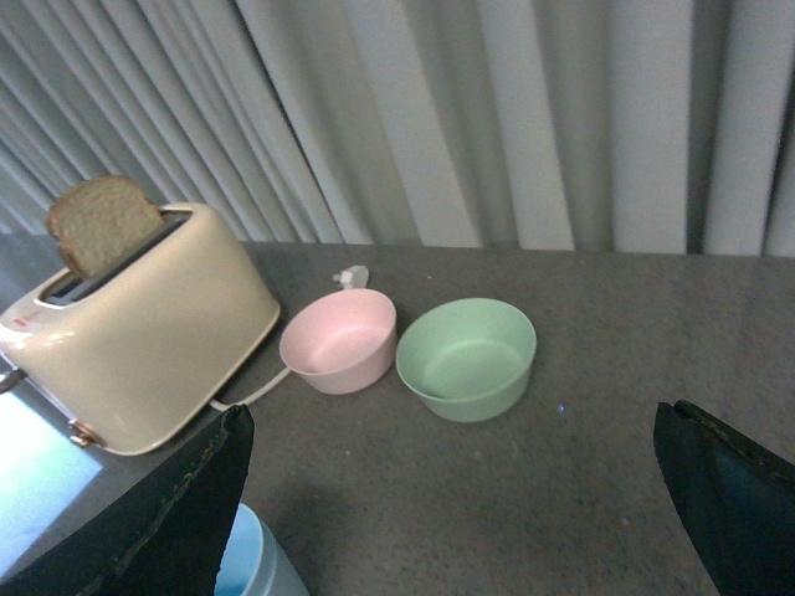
Would a ruler show the green bowl located at (465, 354) as wider than 280 mm?
=> No
